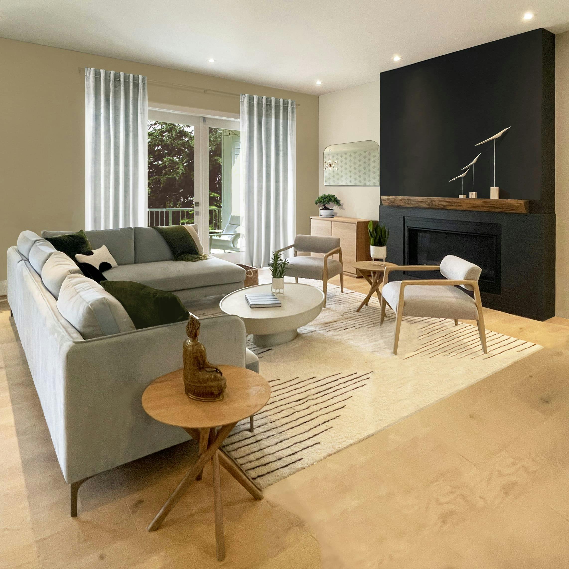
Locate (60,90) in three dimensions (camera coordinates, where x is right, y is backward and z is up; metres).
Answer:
(-2.39, -4.93, 2.08)

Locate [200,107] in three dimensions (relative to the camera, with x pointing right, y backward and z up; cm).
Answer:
(-108, -591, 226)

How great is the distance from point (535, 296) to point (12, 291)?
15.1 ft

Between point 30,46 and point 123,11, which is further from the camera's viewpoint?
point 30,46

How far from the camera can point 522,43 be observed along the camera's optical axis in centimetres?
423

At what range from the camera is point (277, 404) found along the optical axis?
8.53 ft

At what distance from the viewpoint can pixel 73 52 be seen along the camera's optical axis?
194 inches

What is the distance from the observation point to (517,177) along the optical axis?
439cm

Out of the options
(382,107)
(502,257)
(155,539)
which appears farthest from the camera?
(382,107)

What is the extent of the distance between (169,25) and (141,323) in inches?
134

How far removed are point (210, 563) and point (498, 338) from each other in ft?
9.88

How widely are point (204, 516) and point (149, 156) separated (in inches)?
194

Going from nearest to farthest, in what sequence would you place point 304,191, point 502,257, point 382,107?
point 502,257 < point 382,107 < point 304,191

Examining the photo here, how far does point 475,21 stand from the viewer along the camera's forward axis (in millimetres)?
3998

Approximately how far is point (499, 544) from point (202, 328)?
1.34 m

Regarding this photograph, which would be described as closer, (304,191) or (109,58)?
(109,58)

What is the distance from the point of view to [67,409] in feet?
5.29

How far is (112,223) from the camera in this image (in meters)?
5.32

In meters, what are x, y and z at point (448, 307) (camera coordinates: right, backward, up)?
(1.17, -3.29, -0.17)

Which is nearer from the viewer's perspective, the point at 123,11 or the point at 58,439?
the point at 58,439

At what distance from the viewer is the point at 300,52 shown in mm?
4895

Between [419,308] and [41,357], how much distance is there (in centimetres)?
246

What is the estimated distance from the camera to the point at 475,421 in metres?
2.43
